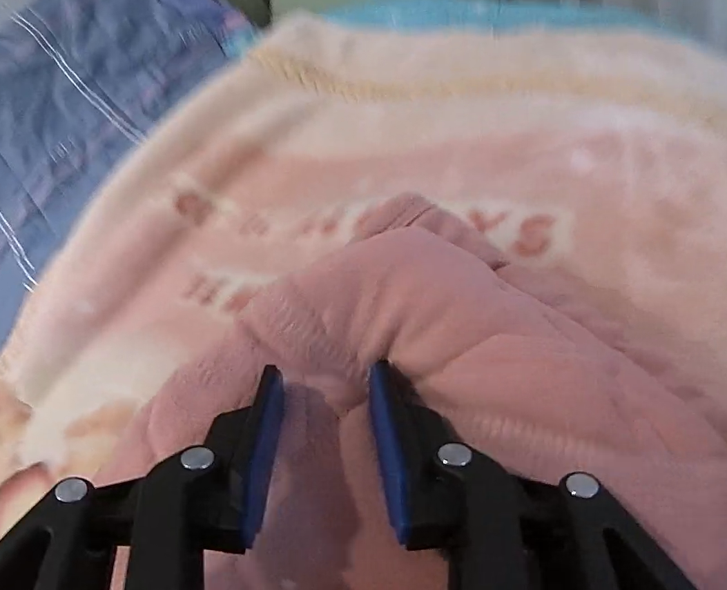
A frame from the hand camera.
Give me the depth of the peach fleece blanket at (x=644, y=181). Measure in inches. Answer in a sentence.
The peach fleece blanket at (x=644, y=181) sits about 7.9 inches away.
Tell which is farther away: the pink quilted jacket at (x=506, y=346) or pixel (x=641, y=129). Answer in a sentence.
It would be pixel (x=641, y=129).
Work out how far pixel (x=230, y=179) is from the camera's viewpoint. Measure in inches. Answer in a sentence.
I'd estimate 16.2 inches.
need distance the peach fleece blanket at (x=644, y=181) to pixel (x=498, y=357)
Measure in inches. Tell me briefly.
Around 6.8 inches, point to point.
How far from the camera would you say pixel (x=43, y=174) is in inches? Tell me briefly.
Looks like 23.7 inches.
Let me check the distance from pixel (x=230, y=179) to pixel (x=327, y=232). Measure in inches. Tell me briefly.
Roughly 7.0 inches in a straight line.
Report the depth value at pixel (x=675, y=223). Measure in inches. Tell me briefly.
Depth: 7.0 inches.
